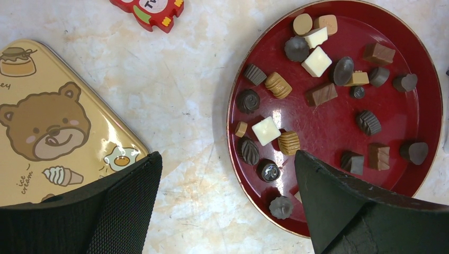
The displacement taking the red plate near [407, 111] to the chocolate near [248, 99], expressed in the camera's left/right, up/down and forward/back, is 237 mm left, 9 mm up and 63 mm back.
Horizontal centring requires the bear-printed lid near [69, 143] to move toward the right.
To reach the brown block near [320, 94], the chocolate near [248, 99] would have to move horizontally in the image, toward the right.
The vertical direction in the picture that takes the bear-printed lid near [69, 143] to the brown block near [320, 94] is up.
